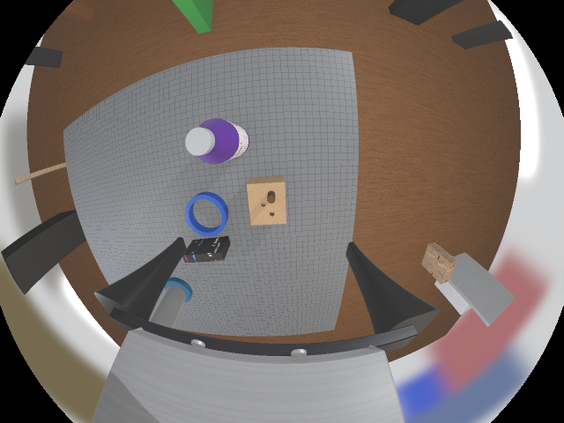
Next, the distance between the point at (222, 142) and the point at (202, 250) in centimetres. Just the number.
24.7
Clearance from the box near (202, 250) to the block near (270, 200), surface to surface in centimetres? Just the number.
8.3
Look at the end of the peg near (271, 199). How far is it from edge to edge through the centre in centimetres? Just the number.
1.3
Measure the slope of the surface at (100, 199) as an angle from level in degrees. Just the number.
0
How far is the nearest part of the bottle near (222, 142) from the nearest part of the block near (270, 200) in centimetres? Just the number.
4.9
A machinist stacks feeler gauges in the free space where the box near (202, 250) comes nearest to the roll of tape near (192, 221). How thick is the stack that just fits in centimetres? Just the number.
1.5
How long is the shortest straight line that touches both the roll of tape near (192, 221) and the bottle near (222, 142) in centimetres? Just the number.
8.4
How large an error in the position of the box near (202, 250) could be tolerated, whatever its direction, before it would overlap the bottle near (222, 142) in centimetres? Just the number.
17.6
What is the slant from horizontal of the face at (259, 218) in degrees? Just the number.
0
